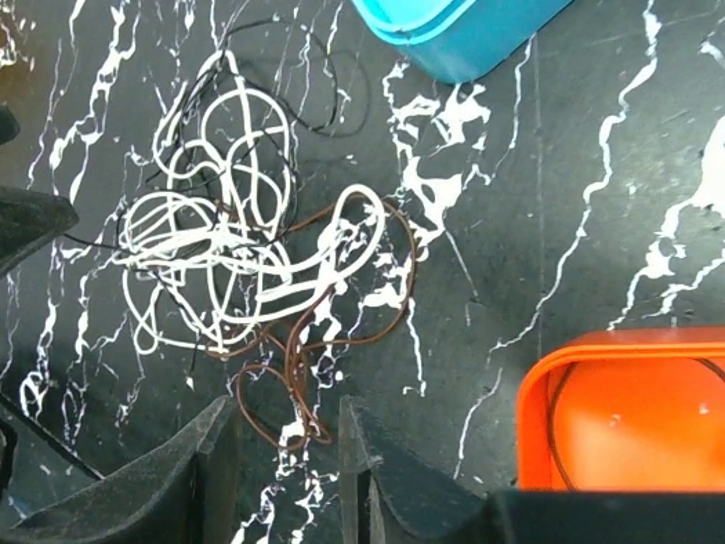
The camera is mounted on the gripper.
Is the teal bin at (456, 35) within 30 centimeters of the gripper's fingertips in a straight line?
yes
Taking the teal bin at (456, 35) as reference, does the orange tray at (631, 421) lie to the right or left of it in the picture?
right
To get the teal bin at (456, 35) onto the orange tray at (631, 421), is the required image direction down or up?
down
